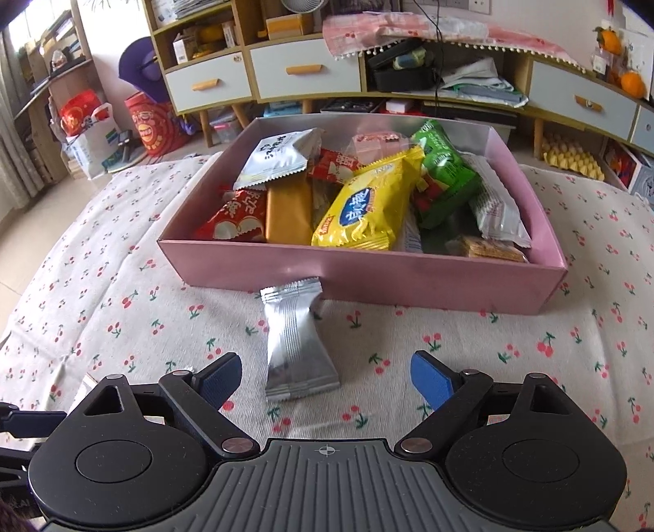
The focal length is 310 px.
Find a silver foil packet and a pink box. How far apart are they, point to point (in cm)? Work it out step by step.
Silver foil packet: pixel (296, 338), depth ≈ 15.3 cm
Pink box: pixel (408, 282), depth ≈ 16.1 cm
Difference across the image ≈ 6.5 cm
Depth difference = 16.1 - 15.3 = 0.8 cm
Distance = √(difference across the image² + depth difference²) = √(6.5² + 0.8²) = 6.5 cm
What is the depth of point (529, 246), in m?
0.174
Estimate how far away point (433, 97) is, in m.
0.781
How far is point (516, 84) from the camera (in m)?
0.703
